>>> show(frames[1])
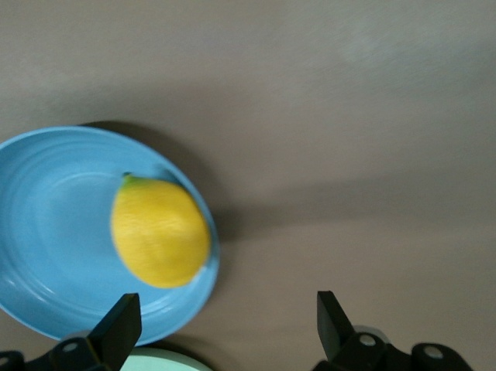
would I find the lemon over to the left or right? Left
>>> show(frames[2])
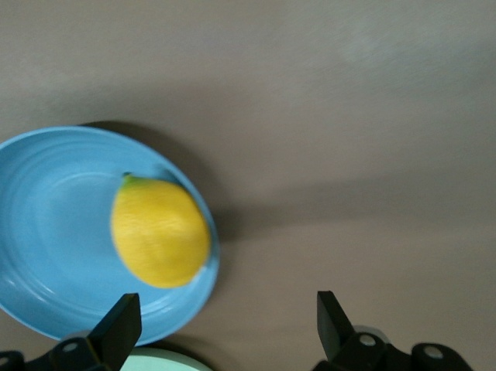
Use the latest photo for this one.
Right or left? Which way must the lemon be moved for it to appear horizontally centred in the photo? Right
